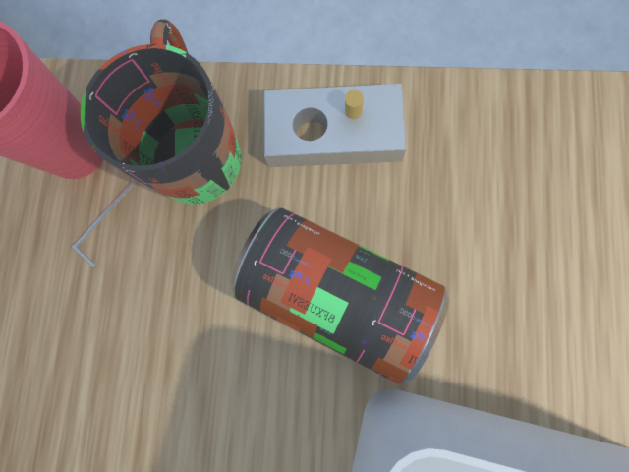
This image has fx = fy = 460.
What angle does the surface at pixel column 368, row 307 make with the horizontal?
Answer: 2°
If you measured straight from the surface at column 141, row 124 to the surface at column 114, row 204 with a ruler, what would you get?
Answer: 6.5 cm
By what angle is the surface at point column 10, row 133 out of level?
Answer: 84°
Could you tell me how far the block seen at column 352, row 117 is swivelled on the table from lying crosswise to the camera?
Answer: 1°
